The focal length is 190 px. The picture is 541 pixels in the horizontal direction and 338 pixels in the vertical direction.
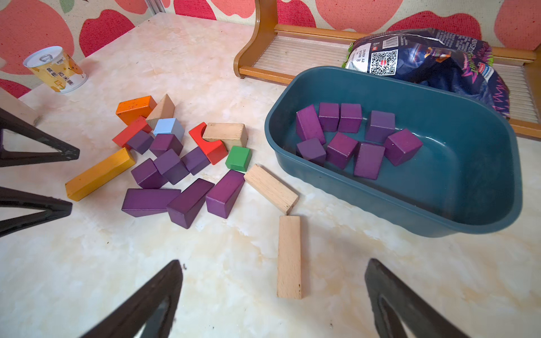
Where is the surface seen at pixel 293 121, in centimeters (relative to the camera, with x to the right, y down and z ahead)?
(3.4, -6.1, 30.0)

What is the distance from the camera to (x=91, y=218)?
0.861ft

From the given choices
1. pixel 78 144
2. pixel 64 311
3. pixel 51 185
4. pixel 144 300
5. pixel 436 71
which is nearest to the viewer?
pixel 144 300

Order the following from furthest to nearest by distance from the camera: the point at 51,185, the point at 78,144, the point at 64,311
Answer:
the point at 78,144 → the point at 51,185 → the point at 64,311

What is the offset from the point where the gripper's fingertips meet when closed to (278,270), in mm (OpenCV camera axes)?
(7, 53, 99)

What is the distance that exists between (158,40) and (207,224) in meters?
0.548

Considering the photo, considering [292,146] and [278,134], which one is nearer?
[278,134]

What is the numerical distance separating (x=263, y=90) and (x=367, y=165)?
0.235 m

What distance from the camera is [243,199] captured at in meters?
0.256

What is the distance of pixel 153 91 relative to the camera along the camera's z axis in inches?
15.95

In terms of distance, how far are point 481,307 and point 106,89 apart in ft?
2.237

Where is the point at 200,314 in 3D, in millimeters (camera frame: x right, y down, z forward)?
(-73, 144, 193)

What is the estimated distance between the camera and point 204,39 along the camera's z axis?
20.24 inches

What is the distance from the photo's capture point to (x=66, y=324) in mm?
199

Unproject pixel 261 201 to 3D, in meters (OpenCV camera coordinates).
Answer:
(-0.013, 0.048, 0.252)

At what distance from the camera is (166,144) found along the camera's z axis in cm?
28.5

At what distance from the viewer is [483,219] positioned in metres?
0.170

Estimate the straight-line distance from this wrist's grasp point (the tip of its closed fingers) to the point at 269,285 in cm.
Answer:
12.6

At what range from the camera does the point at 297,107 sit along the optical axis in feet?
0.982

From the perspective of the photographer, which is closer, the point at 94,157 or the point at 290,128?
the point at 290,128

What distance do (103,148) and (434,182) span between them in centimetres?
51.0

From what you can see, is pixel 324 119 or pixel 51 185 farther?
pixel 51 185

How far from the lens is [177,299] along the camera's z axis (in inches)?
3.71

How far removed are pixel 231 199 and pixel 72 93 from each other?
48.7cm

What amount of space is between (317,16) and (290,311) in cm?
53.3

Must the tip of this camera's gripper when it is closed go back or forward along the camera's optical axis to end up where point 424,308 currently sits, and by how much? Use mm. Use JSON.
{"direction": "back", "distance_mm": 28}

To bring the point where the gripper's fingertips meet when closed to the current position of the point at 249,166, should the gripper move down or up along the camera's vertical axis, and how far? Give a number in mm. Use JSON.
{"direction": "up", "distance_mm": 46}
